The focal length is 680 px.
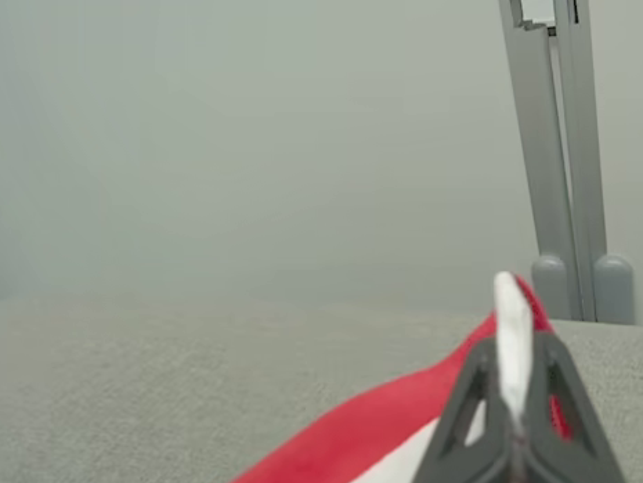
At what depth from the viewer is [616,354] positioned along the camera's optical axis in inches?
12.80

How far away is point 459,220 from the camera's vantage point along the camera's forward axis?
718 mm

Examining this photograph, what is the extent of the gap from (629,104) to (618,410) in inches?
14.67

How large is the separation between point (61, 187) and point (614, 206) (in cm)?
73.2

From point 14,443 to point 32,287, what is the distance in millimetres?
818

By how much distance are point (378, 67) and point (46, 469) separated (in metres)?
0.465

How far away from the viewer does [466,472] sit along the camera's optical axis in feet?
0.245

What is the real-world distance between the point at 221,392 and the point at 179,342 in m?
0.081

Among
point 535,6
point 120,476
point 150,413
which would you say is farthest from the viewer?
point 535,6

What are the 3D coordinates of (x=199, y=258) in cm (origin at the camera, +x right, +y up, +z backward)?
(-15.2, -2.4, -95.3)

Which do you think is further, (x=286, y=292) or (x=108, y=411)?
(x=286, y=292)

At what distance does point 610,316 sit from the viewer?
2.178ft

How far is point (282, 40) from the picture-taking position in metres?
0.728

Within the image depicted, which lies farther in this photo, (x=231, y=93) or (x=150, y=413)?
(x=231, y=93)

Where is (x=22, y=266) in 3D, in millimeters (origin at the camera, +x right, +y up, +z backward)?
(-440, -42, -1164)

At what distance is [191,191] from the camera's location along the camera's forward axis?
0.900 meters

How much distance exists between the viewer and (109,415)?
39.7cm

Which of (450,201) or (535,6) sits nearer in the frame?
(535,6)

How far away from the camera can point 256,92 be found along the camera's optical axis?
774 millimetres

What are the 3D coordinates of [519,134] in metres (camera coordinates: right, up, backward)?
(0.186, 0.103, -0.638)

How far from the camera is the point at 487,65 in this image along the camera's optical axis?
625 millimetres

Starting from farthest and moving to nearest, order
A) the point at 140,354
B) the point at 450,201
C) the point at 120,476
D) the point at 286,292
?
1. the point at 286,292
2. the point at 450,201
3. the point at 140,354
4. the point at 120,476

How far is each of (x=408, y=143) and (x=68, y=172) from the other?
0.499 metres
